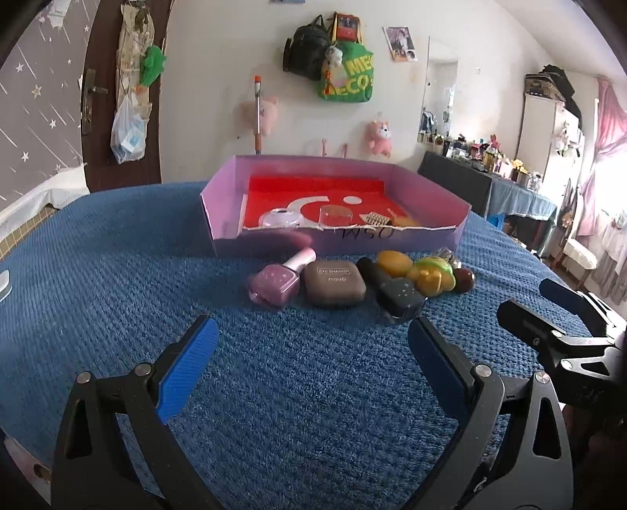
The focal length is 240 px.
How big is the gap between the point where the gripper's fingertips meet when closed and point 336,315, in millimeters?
58

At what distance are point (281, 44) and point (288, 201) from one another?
1.301m

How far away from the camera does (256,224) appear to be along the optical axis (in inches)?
11.97

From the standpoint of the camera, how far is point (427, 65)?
118.9 cm

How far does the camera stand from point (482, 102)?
1.367m

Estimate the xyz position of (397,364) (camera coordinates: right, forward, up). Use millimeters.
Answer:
(58, 144, -77)

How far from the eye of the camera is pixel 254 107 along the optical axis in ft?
3.973

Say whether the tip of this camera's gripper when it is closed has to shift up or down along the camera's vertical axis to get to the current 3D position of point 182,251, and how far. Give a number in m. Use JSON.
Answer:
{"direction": "up", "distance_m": 0.034}

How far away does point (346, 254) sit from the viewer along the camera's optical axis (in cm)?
25.7

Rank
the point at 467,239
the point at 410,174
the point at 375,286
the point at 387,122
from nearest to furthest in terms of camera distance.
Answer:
the point at 375,286
the point at 467,239
the point at 410,174
the point at 387,122

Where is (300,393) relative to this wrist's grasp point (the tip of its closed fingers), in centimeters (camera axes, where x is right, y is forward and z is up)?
(-0.6, -0.6, -4.8)

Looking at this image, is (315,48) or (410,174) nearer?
(410,174)

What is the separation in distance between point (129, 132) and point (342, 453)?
3.738 feet

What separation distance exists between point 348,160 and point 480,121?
6.411 feet

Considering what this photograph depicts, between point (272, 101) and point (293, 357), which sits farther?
point (272, 101)

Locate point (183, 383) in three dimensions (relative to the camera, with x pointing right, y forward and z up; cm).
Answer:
(-4.8, 7.1, -4.9)

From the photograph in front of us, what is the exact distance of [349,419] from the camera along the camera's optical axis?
11.0 centimetres

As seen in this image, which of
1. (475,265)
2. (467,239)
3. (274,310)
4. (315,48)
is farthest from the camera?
(315,48)

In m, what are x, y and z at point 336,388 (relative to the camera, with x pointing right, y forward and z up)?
(0.015, 0.128, -0.083)

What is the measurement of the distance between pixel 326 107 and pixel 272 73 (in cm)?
39.0

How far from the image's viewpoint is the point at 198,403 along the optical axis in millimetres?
107

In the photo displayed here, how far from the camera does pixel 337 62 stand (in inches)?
38.61

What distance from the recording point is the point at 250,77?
1.106 meters

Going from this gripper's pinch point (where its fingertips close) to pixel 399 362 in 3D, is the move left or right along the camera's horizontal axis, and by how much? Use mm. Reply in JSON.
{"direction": "right", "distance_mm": 61}

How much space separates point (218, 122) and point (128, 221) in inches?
47.59

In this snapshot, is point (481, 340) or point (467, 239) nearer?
point (481, 340)

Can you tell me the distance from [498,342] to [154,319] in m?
0.288
